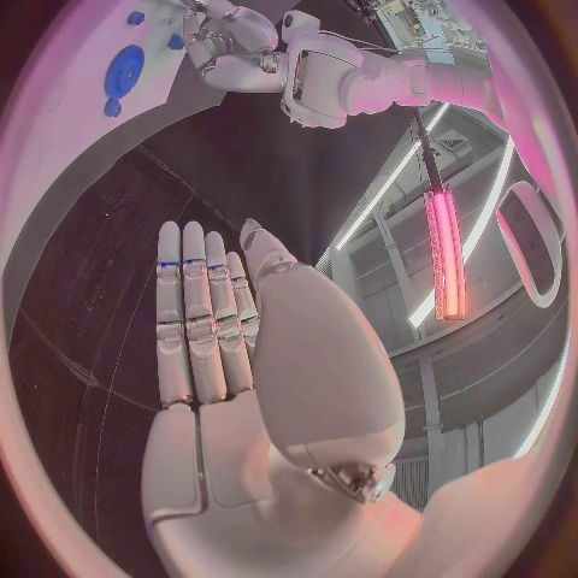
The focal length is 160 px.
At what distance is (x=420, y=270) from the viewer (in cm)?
218.7

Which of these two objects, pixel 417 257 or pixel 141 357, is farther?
pixel 417 257

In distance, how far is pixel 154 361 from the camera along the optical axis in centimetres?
53.3

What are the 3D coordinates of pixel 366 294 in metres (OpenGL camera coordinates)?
(1.535, -0.087, -2.762)

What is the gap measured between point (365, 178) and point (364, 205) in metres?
1.606

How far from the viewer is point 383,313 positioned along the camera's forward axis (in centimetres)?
247.3

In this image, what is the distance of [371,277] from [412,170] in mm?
2014

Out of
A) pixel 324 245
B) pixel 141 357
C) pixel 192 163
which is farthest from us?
pixel 324 245

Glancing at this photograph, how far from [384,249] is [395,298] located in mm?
708

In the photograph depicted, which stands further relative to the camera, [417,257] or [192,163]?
[417,257]

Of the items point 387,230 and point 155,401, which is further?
point 387,230

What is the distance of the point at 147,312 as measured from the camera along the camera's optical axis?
1.807ft

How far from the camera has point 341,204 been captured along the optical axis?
1234mm

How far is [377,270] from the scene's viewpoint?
8.719ft

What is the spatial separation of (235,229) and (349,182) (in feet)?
3.047

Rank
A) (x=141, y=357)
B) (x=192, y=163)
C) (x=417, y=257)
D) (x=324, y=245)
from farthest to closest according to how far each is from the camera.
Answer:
(x=417, y=257)
(x=324, y=245)
(x=192, y=163)
(x=141, y=357)

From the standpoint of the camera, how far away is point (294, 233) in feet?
4.137

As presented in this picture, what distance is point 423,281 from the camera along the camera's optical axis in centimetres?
211.8

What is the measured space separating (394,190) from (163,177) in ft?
11.641

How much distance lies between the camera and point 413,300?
174.8 cm

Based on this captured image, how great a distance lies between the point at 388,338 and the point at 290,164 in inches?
99.26

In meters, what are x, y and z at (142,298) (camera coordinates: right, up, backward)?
(-0.599, -0.033, -0.542)

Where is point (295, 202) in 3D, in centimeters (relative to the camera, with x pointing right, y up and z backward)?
(9.0, 49.1, -110.3)
